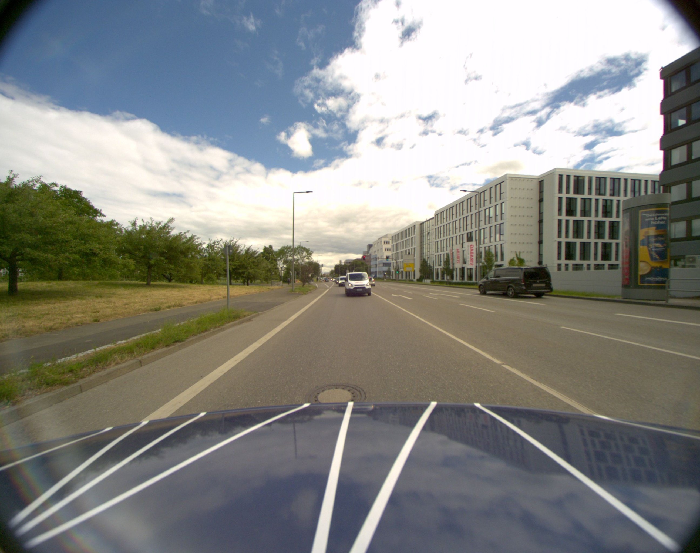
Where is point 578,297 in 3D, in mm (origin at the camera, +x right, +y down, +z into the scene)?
(12641, 989, 13685)

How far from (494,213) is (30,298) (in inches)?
2089

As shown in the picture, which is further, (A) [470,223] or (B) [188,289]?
(A) [470,223]

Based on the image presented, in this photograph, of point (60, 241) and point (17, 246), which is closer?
point (17, 246)

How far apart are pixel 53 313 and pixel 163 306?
11.9ft

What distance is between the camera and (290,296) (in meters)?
21.2

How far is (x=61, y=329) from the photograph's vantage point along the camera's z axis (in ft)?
24.5

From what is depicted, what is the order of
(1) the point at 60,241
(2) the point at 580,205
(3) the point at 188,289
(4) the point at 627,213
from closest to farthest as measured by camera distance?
(1) the point at 60,241, (4) the point at 627,213, (3) the point at 188,289, (2) the point at 580,205

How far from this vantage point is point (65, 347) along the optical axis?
6065 millimetres

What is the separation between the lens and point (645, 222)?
11.2m

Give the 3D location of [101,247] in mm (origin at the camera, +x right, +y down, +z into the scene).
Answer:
(-12508, -1608, 12304)

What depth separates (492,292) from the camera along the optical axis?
1704 cm

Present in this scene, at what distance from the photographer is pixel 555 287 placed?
13041 mm

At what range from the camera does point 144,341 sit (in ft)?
18.8

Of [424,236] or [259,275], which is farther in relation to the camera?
[424,236]

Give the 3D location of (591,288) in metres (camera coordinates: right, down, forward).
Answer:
(18.27, 0.71, 18.70)

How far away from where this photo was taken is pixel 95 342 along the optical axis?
641cm

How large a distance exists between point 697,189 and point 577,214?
53.9ft

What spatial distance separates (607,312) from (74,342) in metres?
17.3

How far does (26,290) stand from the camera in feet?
43.1

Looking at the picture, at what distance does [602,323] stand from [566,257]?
41275mm

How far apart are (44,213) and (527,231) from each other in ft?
172

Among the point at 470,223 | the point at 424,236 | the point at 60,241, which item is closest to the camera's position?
the point at 60,241
